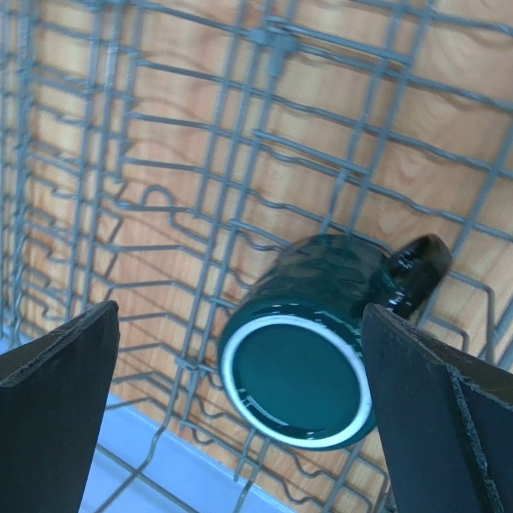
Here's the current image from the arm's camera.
Sideways direction to move the gripper away from the dark mug?
=> left
The dish rack at (112, 143) is the destination. Which way should the dark mug be pushed: left or right?
=> left
Moving forward 15 cm, would the gripper's fingertips stop short of the dish rack at (112, 143)?
=> yes
In camera depth, does carrying the dark mug to the dish rack at (112, 143) take it farther from the lens or closer to the lens?
=> farther
Does the dish rack at (112, 143) need to move down or up in the image so that it reaches the dark mug?
=> down
